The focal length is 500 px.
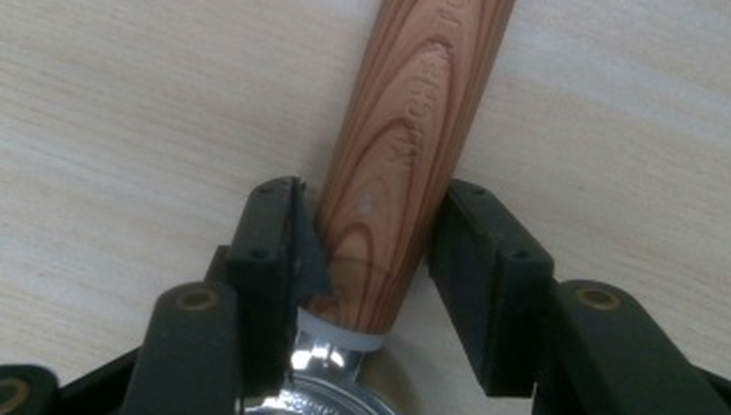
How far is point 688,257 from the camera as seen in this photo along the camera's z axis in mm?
125

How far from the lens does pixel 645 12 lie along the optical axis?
110 millimetres

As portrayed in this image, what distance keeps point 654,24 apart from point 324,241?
86mm

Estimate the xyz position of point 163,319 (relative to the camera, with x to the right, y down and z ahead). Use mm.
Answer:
(-25, 14, 61)

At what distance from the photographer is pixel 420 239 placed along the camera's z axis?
0.301 feet

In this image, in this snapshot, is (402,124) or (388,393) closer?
(402,124)

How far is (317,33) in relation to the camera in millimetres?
108

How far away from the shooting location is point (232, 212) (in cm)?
11.7

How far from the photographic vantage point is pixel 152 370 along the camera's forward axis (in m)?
0.054

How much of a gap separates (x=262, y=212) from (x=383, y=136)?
0.024 m

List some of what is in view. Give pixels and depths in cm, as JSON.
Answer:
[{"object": "wooden handle", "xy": [420, 127], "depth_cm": 8.4}]

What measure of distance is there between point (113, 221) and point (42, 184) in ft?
0.062

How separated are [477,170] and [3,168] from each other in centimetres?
11.2

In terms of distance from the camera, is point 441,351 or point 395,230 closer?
point 395,230

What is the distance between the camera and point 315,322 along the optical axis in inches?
3.65

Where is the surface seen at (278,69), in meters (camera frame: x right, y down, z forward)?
(-0.020, -0.031, 0.109)

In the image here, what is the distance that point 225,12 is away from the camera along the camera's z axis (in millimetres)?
105
